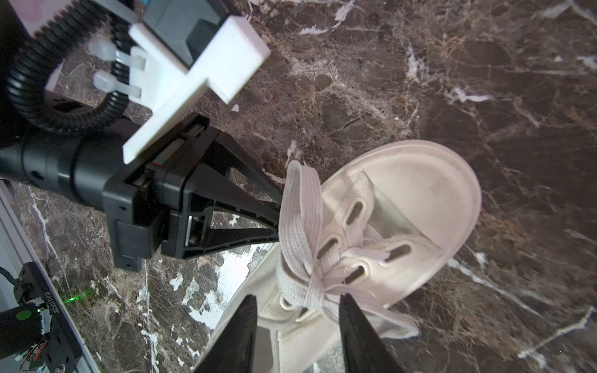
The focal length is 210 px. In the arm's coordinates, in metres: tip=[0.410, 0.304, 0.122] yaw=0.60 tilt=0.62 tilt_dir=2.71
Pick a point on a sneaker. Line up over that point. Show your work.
Sneaker: at (374, 229)
Where the gripper would land: (312, 283)
Gap right in the picture ~ 0.034 m
Gap up in the picture ~ 0.025 m
Picture right, in the arm's axes = (cos(yaw), sin(yaw)) = (cos(0.60), sin(0.60)) = (0.825, 0.565)
Picture up, in the arm's axes = (-sin(yaw), cos(yaw)) = (-0.565, 0.825)
Move = gap right * picture right + gap up * picture up = 0.034 * (0.825, 0.565) + 0.025 * (-0.565, 0.825) = (0.014, 0.040) m
Goal = tip + move = (0.410, 0.304) + (0.014, 0.040) = (0.424, 0.344) m
Length of the move = sqrt(0.014**2 + 0.040**2) = 0.042 m
Lined up already (within 0.02 m)? 0.042 >= 0.02, so no
